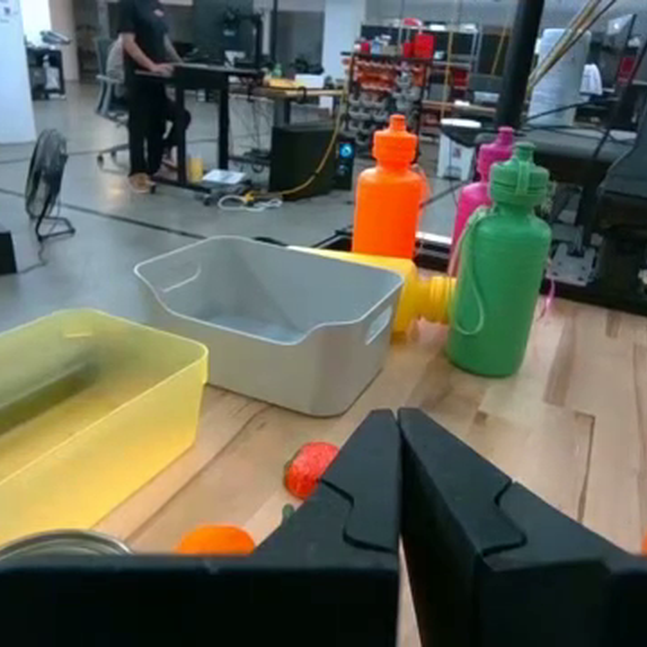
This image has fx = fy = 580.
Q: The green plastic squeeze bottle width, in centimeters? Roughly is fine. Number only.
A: 7
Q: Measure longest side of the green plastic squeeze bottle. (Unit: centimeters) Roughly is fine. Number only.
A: 20
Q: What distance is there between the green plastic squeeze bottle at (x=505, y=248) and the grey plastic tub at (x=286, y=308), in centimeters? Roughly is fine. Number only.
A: 21
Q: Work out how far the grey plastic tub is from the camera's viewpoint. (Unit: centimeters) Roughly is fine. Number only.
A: 56
